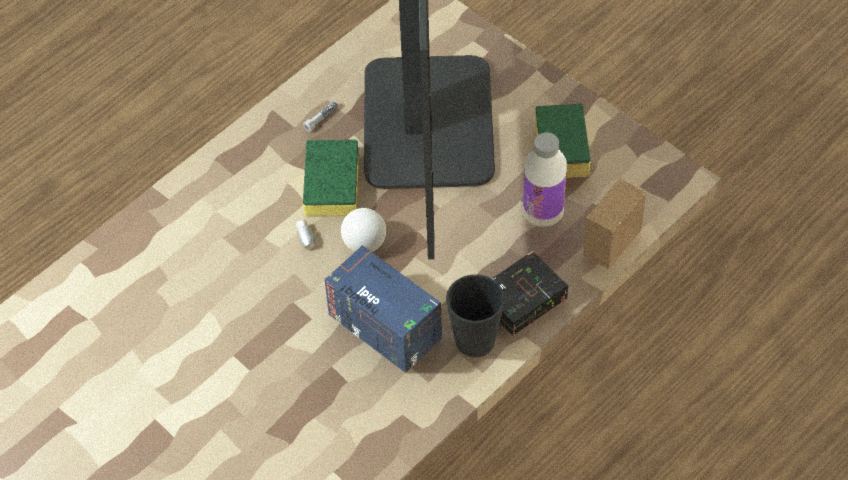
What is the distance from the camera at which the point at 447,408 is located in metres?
2.185

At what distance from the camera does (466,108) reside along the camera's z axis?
2.442m

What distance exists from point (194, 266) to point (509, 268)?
0.398 meters

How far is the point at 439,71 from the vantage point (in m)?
2.481

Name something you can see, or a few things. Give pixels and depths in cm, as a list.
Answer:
- box (529, 292): 224.5 cm
- bolt (319, 117): 243.6 cm

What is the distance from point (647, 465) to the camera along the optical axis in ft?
9.233

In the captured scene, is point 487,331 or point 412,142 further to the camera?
point 412,142

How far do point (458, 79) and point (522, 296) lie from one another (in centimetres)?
37.4

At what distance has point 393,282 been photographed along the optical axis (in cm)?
219.7

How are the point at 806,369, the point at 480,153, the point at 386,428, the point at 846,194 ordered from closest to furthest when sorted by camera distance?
the point at 386,428 < the point at 480,153 < the point at 806,369 < the point at 846,194

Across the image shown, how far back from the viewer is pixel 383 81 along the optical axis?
2.473 m

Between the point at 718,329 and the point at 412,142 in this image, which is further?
the point at 718,329

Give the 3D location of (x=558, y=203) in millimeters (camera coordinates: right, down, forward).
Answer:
(169, -46, 2309)

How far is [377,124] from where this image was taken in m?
2.429

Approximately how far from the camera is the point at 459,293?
2197mm

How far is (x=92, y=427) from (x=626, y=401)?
3.275 feet

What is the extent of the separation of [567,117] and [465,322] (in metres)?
0.381

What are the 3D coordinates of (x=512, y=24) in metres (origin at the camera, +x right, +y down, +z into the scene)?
(0.161, -0.393, 3.350)
